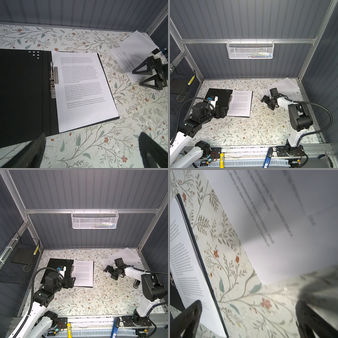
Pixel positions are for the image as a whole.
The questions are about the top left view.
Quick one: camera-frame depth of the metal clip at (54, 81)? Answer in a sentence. It's about 34.4 cm away.
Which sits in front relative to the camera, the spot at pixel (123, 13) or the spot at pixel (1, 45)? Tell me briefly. the spot at pixel (1, 45)
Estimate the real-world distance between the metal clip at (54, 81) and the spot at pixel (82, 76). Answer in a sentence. It's about 10.8 cm.
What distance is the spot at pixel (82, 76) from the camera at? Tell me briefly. Close to 38.7 cm.
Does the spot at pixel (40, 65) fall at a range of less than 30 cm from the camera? no
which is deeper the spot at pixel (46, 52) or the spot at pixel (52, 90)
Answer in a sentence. The spot at pixel (46, 52) is more distant.
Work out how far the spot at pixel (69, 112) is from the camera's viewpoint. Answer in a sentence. The spot at pixel (69, 112) sits about 31.1 cm away.
